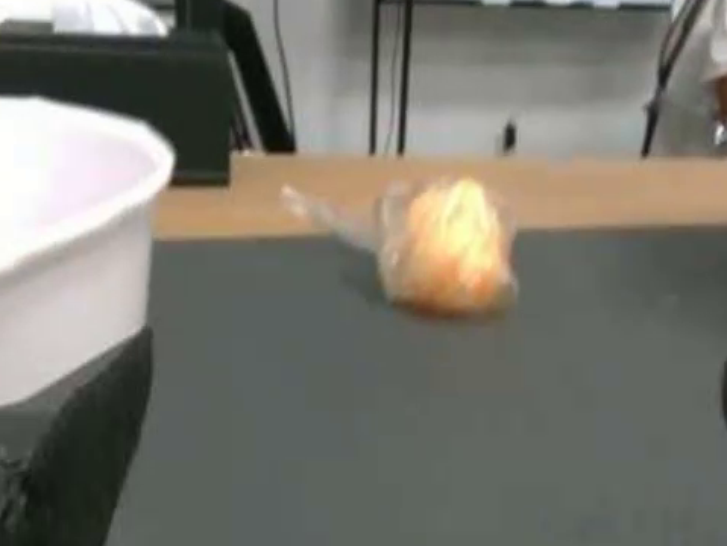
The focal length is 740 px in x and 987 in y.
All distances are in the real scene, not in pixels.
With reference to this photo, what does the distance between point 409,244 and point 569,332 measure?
10.7cm

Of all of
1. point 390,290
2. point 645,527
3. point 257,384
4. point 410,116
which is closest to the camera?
point 645,527

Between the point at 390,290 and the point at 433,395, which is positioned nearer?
the point at 433,395

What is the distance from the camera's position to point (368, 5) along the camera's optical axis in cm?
299.0

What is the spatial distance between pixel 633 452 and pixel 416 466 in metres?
0.107

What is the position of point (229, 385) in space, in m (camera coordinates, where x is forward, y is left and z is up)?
(0.374, 0.068, -0.043)

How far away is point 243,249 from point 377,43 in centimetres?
231.3

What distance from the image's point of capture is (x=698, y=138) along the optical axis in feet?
7.098

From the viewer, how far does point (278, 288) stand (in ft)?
1.597

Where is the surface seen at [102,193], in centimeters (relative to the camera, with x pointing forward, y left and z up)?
(37.1, 13.0, 2.9)

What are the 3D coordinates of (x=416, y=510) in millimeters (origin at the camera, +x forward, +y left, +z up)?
(298, -21, -73)

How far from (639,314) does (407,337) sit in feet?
0.538

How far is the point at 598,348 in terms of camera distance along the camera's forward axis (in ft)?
1.439

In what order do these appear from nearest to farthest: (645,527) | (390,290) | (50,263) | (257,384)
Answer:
(50,263) < (645,527) < (257,384) < (390,290)

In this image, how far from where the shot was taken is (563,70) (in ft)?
10.701

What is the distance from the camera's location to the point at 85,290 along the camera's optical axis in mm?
255

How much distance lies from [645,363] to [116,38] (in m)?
0.476

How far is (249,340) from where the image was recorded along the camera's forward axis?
0.419 meters

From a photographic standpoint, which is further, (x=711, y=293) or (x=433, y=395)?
(x=711, y=293)

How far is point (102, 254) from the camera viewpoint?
25.7 cm

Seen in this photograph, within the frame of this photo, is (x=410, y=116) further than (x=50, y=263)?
Yes

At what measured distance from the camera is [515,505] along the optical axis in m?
0.304

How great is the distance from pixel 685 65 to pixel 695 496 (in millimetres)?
2164
